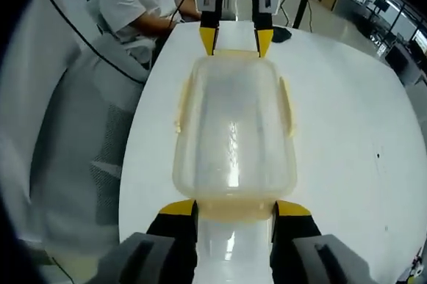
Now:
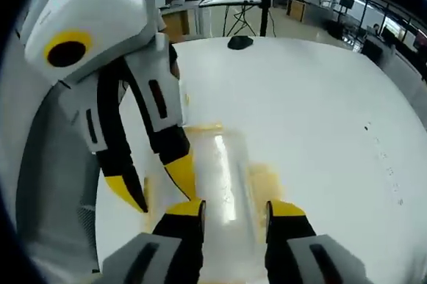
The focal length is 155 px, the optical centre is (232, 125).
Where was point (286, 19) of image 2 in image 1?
[316, 5]
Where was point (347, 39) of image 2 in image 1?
[374, 39]
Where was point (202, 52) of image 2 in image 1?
[237, 37]
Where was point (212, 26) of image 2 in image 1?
out of view
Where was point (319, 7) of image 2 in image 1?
[352, 1]
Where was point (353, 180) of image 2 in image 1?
[355, 201]
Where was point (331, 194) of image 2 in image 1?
[335, 210]
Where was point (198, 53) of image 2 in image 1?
[233, 37]
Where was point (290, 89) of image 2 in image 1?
[323, 100]
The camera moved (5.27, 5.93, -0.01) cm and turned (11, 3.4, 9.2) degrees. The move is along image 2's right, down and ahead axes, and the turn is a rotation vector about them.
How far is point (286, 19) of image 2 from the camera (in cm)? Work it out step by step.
Same point in image 1: (316, 5)
Lens distortion: too large to triangulate
Estimated depth ≈ 349.3 cm
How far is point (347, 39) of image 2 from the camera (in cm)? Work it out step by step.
Same point in image 1: (374, 39)
Lens distortion: too large to triangulate
Estimated depth ≈ 289.2 cm
